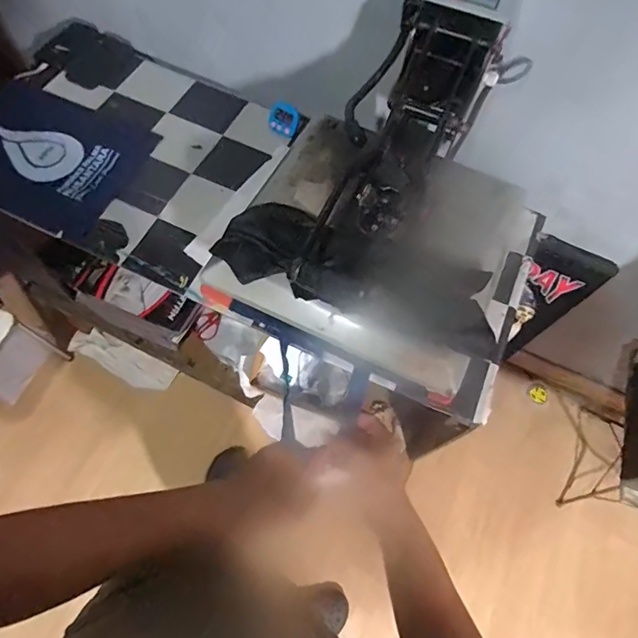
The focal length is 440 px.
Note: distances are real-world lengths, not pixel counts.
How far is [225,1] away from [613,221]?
4.181 ft

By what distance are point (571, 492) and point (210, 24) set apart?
194.5 centimetres

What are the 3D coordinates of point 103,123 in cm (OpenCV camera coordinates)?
(-50.1, -45.5, 102.2)

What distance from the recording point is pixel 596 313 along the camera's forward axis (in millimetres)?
1835

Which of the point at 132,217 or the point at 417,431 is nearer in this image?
the point at 132,217

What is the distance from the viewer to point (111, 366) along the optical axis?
5.003 ft

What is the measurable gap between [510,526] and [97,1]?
2.003 metres

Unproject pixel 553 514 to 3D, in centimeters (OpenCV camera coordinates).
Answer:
(79.1, 66.1, 148.3)

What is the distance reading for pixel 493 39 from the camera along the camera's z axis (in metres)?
0.658

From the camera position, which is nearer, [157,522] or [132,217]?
[157,522]

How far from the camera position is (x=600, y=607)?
136.6 centimetres

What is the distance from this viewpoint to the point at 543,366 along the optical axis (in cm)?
169.6

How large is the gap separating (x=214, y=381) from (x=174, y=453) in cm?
50.4

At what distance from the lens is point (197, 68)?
1.470 metres

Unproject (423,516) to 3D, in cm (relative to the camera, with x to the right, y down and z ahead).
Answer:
(34.1, 64.7, 144.0)

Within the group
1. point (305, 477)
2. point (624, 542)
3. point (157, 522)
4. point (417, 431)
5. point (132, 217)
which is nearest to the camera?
point (157, 522)

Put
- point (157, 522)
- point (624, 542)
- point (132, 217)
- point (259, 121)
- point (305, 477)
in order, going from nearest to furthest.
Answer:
point (157, 522), point (305, 477), point (132, 217), point (259, 121), point (624, 542)

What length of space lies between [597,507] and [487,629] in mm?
531

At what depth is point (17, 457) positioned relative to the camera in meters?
1.521

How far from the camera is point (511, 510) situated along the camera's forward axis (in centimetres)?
146.1

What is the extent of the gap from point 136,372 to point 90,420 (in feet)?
0.754

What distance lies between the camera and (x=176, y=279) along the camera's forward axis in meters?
0.841
